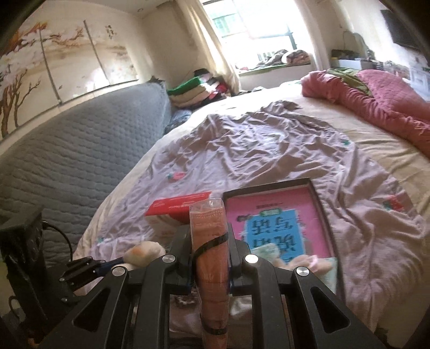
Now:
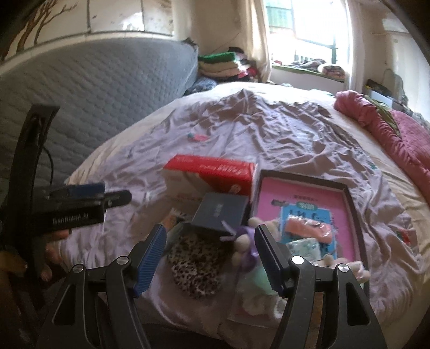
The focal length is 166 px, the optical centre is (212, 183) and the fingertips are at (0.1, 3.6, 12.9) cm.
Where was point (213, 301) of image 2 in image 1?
[196, 309]
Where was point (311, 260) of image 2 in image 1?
[269, 260]
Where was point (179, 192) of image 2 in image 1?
[162, 231]
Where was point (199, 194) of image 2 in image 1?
[175, 228]
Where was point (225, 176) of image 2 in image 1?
[187, 210]
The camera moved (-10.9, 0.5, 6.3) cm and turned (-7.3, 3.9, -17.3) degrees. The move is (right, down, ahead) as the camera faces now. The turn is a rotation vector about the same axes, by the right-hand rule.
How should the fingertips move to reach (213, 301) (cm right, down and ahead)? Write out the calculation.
Match in image 1: (196, 309)
Lens distortion: too large to triangulate
Depth ≈ 19.4 cm
Right of the camera ≈ 0.3 cm
Down from the camera ≈ 16.9 cm
From the fingertips = (right, down, depth) - fingertips = (0.3, 16.9, 19.4) - (0.1, 3.6, 12.9) = (0.2, 13.3, 6.5) cm
If I closed now, would that point be between the fingertips? no
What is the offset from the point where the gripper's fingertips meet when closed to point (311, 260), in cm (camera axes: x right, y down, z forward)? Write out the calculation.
Match in image 1: (269, 260)
Lens distortion: too large to triangulate
Depth ≈ 19.9 cm
Right of the camera ≈ 15.1 cm
Down from the camera ≈ 11.7 cm
From the fingertips = (right, down, depth) - fingertips = (15.1, 11.7, 19.9) - (0.1, 3.6, 12.9) = (15.0, 8.1, 7.0) cm
If I closed now, would that point be between the fingertips? no
